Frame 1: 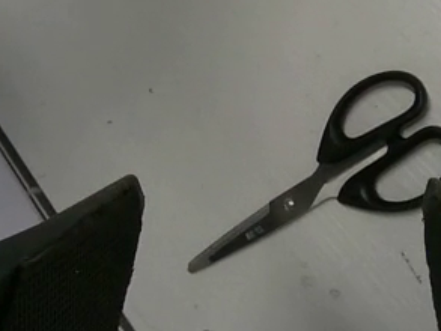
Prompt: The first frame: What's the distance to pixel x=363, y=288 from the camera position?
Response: Somewhere near 10.8 inches.

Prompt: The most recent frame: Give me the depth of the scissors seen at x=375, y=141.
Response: The camera is 10.5 inches from the scissors seen at x=375, y=141.

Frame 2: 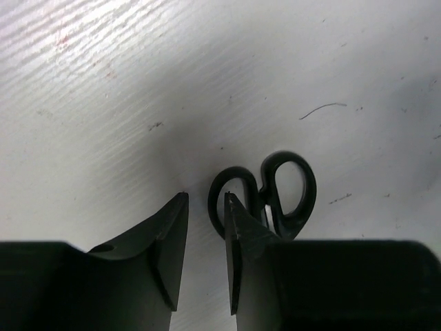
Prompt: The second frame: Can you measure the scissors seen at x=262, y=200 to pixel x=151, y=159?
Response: Around 2.6 inches, point to point.

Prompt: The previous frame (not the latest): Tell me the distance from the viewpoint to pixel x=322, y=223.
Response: It's 11.2 inches away.

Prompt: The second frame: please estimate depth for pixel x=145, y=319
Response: The depth is 2.9 inches.

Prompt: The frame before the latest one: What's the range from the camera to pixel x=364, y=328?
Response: About 10.7 inches.

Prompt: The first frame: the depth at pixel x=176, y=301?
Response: About 13.1 inches.

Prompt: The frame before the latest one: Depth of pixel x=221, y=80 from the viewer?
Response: Pixel x=221, y=80 sits about 12.7 inches away.

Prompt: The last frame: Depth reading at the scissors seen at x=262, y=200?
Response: About 6.2 inches from the camera.

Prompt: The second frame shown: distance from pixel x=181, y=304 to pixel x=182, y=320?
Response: Looks like 0.6 inches.

